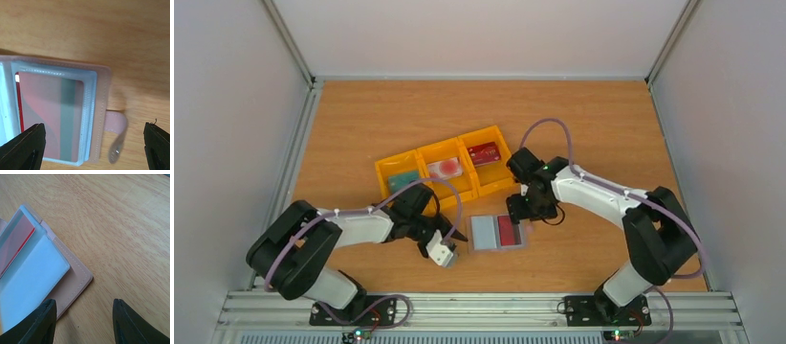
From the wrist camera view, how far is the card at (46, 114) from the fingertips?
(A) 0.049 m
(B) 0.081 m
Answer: A
